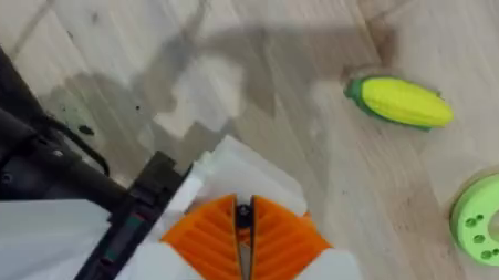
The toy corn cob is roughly 0.04 m across.
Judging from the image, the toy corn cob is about 0.09 m long.
